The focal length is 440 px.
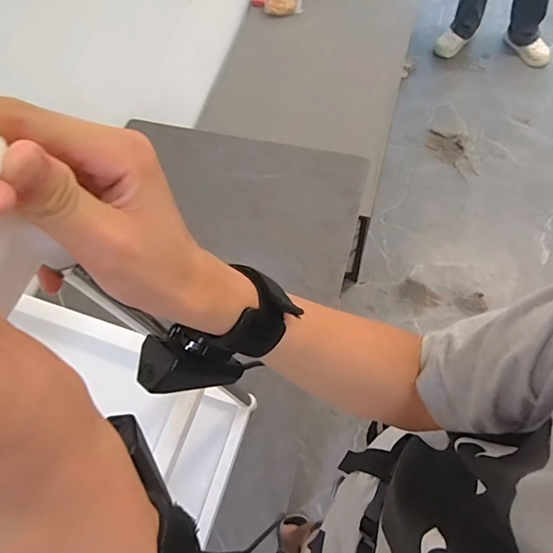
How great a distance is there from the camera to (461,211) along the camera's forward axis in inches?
67.38

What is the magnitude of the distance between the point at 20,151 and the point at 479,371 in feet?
0.949

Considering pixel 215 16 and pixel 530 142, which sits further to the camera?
pixel 530 142

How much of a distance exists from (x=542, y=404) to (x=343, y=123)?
5.398 ft

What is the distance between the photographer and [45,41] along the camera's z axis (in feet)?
4.656

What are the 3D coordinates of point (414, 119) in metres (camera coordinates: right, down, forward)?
(0.583, -0.666, 1.868)

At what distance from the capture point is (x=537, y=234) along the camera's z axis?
5.338ft

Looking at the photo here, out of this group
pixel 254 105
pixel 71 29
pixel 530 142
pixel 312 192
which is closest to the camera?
pixel 312 192

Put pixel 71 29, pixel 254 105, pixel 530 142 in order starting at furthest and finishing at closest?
pixel 530 142 → pixel 254 105 → pixel 71 29

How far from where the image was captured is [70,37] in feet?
4.666

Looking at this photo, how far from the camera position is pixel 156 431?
0.435m

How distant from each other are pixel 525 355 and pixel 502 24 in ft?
7.439

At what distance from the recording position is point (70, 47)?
1.437 m

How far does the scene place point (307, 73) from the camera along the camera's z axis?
1.685 meters

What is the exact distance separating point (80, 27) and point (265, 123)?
676 mm

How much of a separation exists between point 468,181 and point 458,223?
7.94 inches

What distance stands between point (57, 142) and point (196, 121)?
1.560 meters

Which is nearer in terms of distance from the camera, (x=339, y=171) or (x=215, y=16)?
(x=339, y=171)

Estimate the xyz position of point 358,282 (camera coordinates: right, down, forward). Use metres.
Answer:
(0.295, 0.021, 1.595)

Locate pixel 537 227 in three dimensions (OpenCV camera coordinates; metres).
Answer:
(0.974, -0.183, 1.646)

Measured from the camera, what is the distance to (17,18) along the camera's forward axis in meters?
1.370

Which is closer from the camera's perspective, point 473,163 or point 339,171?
point 339,171

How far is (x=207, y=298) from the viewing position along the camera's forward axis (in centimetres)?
23.2
